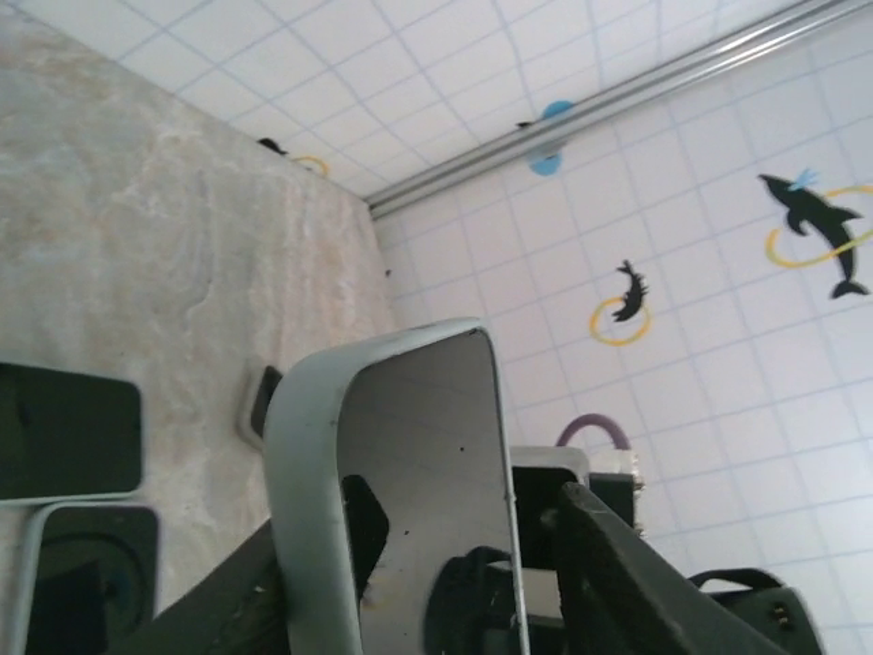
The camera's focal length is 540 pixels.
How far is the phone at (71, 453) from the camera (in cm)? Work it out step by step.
Physical span ≈ 7.1 cm
Opposite edges: (71, 373), (71, 498)
Apparent span = 498 - 373 = 125 px
Depth = focal length · physical span / apparent span = 540 · 7.1 / 125 = 30.7 cm
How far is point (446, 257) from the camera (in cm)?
83.5
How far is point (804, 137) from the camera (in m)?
0.67
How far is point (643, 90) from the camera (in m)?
0.71
